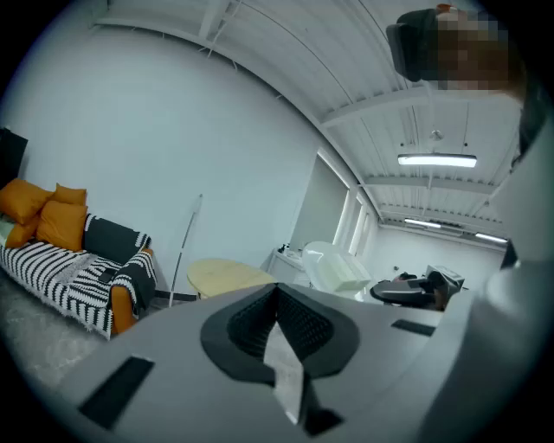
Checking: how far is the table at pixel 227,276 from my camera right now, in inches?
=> 28.1 in
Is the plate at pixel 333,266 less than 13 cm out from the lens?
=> no
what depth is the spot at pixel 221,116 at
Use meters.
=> 1.044 m
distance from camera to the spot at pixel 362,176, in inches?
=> 104.2 in
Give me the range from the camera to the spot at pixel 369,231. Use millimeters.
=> 3966 mm
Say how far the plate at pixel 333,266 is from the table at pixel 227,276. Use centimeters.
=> 70.2 cm
